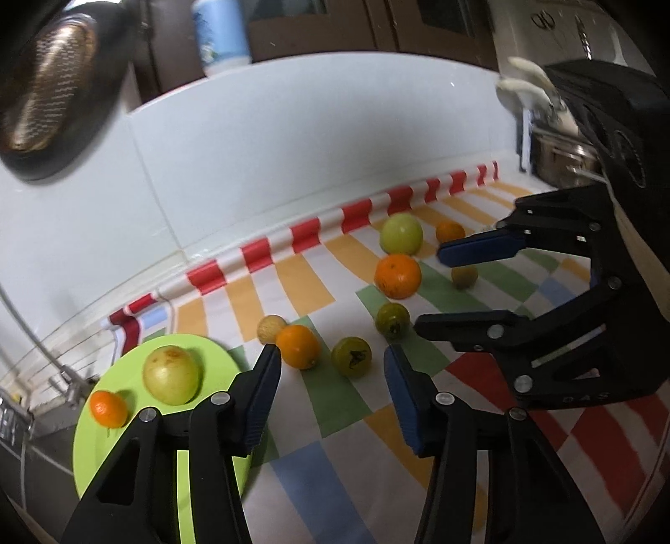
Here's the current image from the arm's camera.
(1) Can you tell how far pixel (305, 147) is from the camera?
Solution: Around 28.2 centimeters
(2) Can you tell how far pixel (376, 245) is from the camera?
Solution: Around 31.0 centimeters
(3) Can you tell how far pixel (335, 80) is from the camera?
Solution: Around 24.6 centimeters
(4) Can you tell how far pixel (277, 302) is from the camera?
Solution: Around 26.1 centimeters
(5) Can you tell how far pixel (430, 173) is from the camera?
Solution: Around 37.1 centimeters
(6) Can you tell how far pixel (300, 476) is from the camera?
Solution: Around 12.8 centimeters
